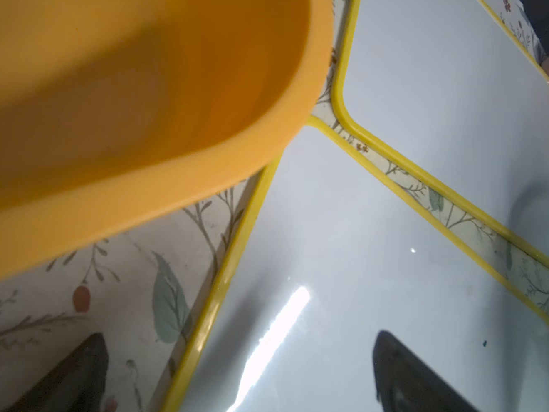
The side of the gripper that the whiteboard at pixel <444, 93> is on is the right.
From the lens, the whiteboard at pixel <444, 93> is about 8.9 inches away.
